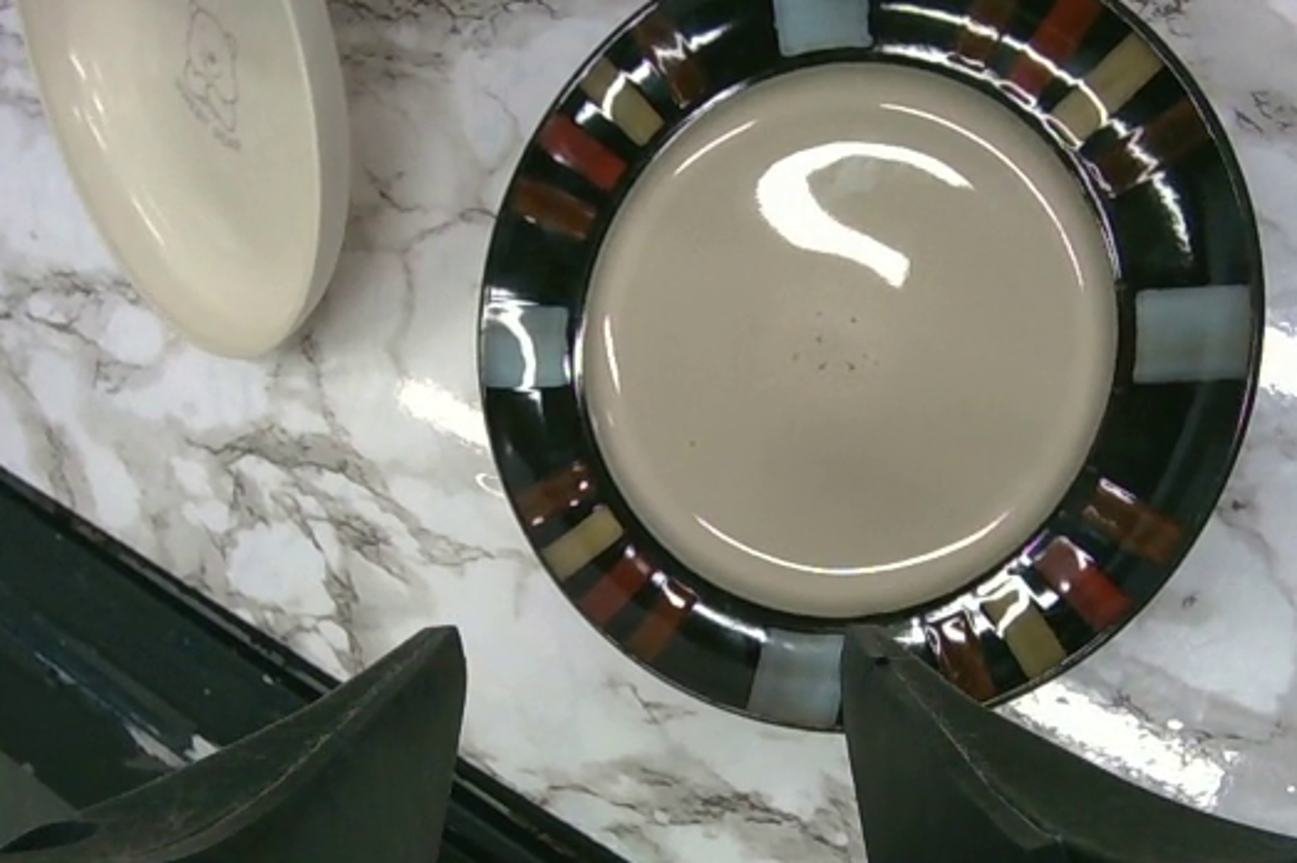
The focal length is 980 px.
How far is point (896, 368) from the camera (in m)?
0.284
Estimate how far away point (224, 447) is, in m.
0.414
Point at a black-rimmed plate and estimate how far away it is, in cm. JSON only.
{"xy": [869, 318], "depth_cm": 28.6}
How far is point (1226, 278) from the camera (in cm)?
23.5
